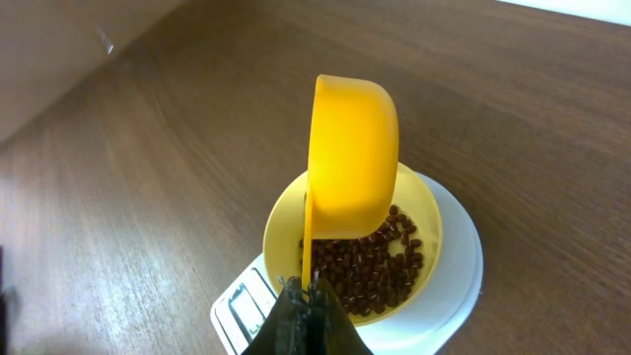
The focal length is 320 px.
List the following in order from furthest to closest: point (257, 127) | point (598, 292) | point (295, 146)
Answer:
1. point (257, 127)
2. point (295, 146)
3. point (598, 292)

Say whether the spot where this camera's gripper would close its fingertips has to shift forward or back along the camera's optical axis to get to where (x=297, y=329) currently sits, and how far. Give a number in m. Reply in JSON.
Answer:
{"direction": "back", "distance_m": 0.028}

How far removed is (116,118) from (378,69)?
486mm

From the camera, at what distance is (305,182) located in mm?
248

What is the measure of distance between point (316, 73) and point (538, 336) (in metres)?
0.378

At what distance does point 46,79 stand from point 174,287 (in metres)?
0.686

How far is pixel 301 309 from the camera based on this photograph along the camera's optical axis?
2.92 inches

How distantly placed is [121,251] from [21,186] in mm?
360

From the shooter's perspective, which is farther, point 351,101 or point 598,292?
point 598,292

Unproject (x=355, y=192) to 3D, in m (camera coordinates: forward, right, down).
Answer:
(0.108, 0.014, 0.005)

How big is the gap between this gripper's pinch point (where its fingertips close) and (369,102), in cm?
6.7

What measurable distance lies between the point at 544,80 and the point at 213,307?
15.32 inches

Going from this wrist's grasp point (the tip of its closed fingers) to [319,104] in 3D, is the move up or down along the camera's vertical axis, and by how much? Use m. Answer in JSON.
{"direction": "up", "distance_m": 0.060}

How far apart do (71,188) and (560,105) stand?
669mm

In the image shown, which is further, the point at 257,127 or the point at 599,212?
the point at 257,127

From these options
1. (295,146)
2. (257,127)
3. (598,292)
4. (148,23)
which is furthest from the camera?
(148,23)

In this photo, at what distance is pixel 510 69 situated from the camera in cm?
33.8

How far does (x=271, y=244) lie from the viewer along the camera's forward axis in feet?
0.757

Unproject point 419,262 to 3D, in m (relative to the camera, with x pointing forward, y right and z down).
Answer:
(0.219, 0.073, 0.059)

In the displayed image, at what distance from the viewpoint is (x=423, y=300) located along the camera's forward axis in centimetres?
21.2

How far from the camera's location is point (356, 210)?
0.110 meters

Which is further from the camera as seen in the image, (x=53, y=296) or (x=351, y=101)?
(x=53, y=296)

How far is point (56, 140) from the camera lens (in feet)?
2.081

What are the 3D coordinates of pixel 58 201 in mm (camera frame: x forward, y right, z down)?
(512, -410, 40)

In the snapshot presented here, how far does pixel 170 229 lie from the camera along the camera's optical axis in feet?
1.273

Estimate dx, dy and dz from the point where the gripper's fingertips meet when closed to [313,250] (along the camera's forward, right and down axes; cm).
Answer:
(15.6, 0.0, 2.3)

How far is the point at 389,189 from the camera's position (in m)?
0.112
